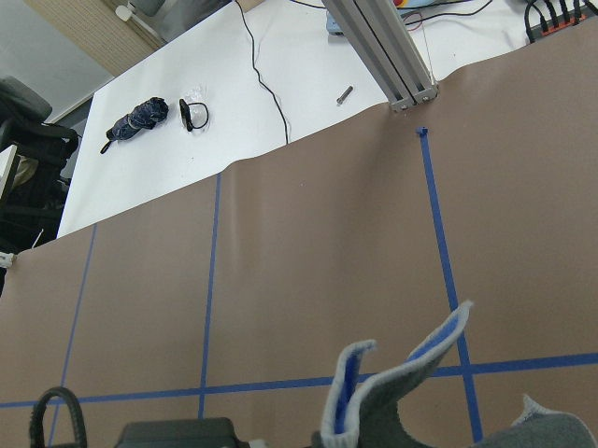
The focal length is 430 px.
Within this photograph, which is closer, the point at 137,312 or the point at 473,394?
the point at 473,394

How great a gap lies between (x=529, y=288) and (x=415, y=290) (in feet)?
0.419

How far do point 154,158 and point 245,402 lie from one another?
80.9cm

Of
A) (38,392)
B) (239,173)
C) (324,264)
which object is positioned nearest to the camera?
(324,264)

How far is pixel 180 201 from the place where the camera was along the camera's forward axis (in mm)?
887

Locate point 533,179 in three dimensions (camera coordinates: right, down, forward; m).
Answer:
(0.275, -0.051, 0.508)

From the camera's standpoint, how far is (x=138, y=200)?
1182 mm

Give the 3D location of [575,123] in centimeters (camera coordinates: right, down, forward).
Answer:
(32.1, -11.6, 50.4)

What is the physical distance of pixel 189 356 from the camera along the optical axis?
2.356ft

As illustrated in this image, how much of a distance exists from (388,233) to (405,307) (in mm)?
105

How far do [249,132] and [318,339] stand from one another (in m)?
0.582

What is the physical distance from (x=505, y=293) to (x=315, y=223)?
289mm

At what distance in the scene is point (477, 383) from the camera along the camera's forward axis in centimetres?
46.4

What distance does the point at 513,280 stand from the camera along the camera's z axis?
481mm

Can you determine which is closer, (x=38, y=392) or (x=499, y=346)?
(x=499, y=346)

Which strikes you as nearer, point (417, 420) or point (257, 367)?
point (417, 420)

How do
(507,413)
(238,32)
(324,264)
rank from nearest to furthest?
1. (507,413)
2. (324,264)
3. (238,32)

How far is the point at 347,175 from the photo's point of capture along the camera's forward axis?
0.668m

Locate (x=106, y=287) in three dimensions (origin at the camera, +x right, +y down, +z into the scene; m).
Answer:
(-0.415, 0.138, 0.924)

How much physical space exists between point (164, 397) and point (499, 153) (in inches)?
24.78

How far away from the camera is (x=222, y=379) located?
660 millimetres

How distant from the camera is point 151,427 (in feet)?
0.582

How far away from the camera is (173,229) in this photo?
866 mm
